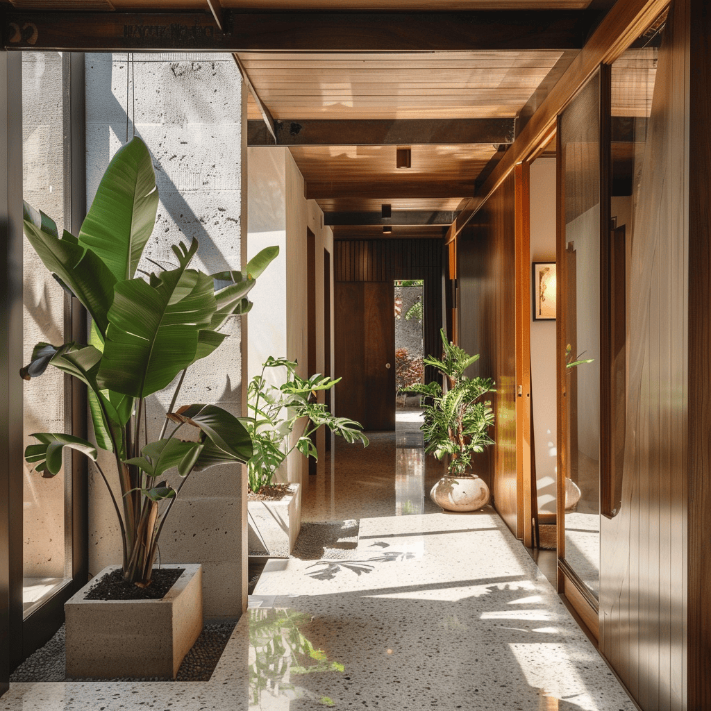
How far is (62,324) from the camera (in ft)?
10.2

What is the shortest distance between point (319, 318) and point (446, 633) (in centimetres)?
486

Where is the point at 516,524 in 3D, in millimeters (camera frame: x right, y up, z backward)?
(1068, -1118, -4387)

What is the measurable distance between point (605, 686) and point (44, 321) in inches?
107

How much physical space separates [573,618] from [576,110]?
2314 mm

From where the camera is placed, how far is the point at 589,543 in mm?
2855

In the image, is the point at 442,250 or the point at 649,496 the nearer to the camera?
the point at 649,496

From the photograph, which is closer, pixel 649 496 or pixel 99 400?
pixel 649 496

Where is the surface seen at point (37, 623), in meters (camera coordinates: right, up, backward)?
(-1.35, -1.14, -2.83)

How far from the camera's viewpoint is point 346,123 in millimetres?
4414

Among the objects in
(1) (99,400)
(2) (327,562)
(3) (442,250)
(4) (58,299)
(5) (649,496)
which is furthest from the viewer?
(3) (442,250)

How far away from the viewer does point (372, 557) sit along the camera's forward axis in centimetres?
402

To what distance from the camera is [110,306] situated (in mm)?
2434

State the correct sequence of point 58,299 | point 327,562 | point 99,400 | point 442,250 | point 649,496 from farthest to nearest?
1. point 442,250
2. point 327,562
3. point 58,299
4. point 99,400
5. point 649,496

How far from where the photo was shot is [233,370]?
127 inches

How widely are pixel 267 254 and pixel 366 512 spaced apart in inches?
111

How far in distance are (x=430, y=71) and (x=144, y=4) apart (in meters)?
1.51

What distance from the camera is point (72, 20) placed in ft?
9.05

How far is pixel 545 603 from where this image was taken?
3.22m

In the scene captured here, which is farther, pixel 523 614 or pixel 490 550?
pixel 490 550

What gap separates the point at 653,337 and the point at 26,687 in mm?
2542

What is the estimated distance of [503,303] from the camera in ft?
15.8

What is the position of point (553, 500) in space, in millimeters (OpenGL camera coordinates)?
(1431, -1054, -4805)
